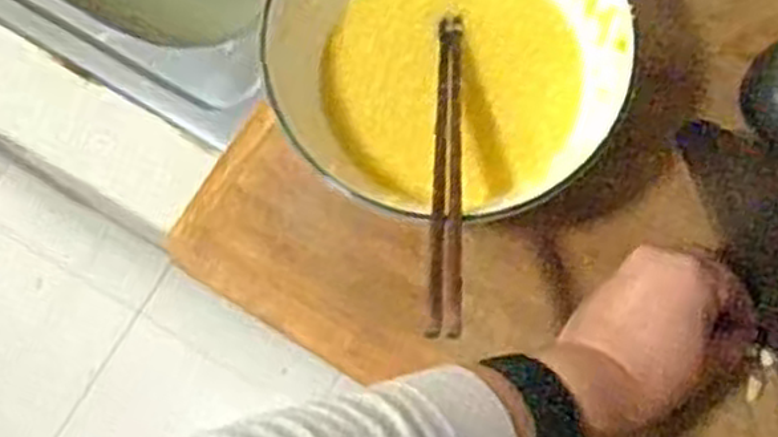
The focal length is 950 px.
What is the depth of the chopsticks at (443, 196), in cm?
47.1
